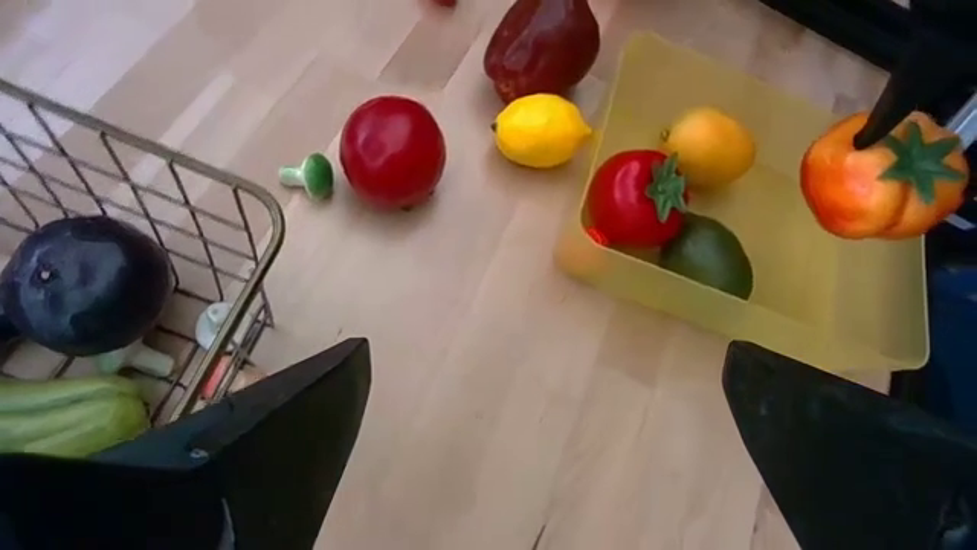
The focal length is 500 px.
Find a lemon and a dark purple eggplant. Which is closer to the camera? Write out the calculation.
Lemon: pixel (542, 129), depth ≈ 34.5 cm
Dark purple eggplant: pixel (84, 283), depth ≈ 22.4 cm
Comparison: 22.4 < 34.5
Closer to the camera: dark purple eggplant
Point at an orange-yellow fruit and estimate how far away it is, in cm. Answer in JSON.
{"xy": [710, 145], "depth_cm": 36.6}
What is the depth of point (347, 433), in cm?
10.0
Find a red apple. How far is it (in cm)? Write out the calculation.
Pixel: (393, 147)
Edges: (392, 95), (392, 210)
Size in the image = 210 - 95 = 115 px
True size ≈ 7.2 cm
Depth = focal length · true size / size in the image = 500 · 7.2 / 115 = 31.3 cm
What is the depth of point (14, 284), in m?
0.222
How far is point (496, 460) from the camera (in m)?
0.309
